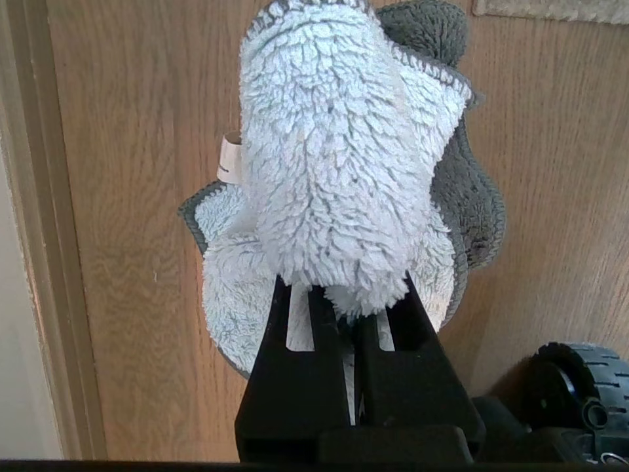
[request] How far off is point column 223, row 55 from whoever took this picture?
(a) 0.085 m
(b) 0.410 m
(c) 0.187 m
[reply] (b) 0.410 m
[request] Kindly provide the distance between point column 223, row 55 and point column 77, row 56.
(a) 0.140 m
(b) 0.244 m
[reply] (a) 0.140 m
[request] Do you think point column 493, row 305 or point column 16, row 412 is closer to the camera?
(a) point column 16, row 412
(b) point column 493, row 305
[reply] (a) point column 16, row 412
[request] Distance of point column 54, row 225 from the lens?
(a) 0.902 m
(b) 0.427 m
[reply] (b) 0.427 m
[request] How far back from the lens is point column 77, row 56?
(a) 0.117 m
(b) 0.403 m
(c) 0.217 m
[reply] (b) 0.403 m
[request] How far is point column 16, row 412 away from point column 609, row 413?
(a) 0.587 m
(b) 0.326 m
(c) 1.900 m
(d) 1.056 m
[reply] (a) 0.587 m
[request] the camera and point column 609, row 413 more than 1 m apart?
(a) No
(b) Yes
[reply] (a) No
